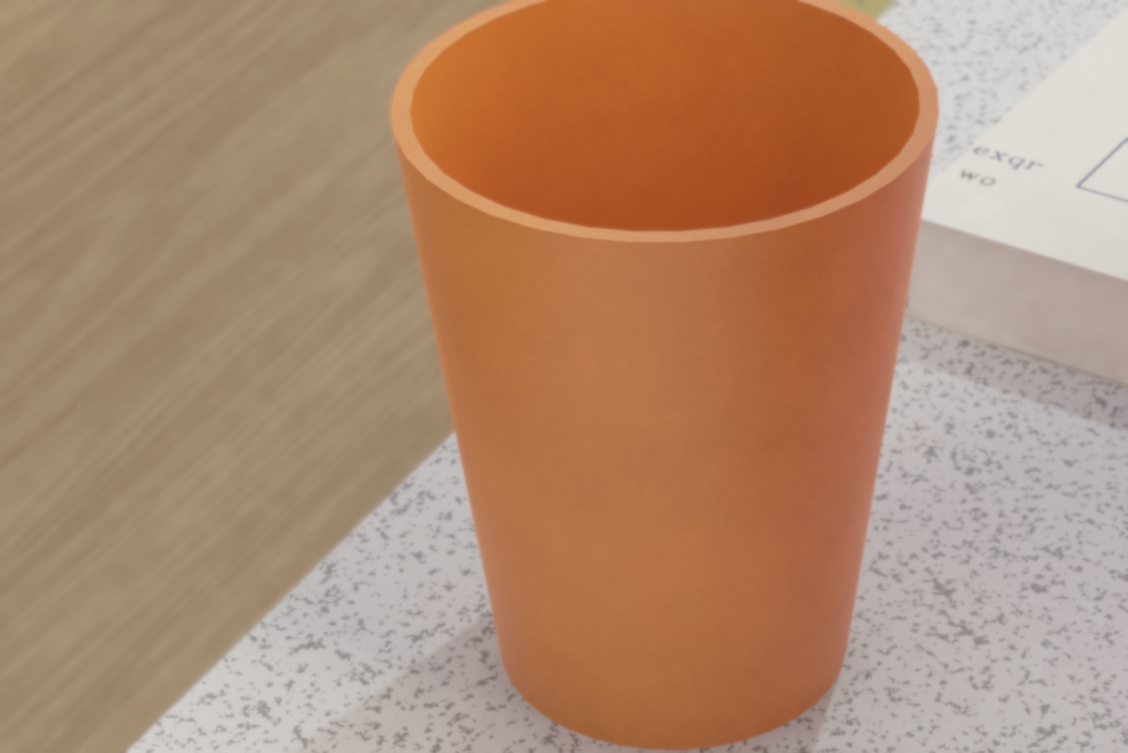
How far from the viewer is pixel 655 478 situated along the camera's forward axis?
0.544 m

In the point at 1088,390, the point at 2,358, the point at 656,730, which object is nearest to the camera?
the point at 656,730

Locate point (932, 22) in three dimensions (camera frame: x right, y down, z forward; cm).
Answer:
(8.3, -8.0, 79.6)

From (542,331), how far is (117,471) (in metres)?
0.472

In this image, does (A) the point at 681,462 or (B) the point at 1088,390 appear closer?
(A) the point at 681,462

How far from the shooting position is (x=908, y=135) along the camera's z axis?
1.826 feet

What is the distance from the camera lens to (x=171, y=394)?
3.284 feet

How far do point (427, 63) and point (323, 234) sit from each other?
0.494m

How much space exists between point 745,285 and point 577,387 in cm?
3.2

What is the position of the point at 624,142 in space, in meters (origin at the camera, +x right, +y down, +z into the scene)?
(0.010, -0.040, 0.595)

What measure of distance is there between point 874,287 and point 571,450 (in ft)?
0.174

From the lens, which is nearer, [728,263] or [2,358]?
[728,263]

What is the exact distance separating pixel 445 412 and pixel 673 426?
2.029 ft

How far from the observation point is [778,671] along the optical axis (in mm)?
578

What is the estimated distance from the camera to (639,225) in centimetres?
60.2

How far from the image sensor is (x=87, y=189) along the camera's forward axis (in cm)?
93.8

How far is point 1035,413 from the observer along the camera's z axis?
663mm

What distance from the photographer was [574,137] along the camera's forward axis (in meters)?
0.592

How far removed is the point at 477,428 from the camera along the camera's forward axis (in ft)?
1.835

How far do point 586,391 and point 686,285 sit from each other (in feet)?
0.088

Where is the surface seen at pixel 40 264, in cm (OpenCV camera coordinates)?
(-13.8, -2.9, 92.7)

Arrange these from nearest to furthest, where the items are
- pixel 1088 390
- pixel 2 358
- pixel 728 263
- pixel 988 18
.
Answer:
pixel 728 263
pixel 1088 390
pixel 988 18
pixel 2 358
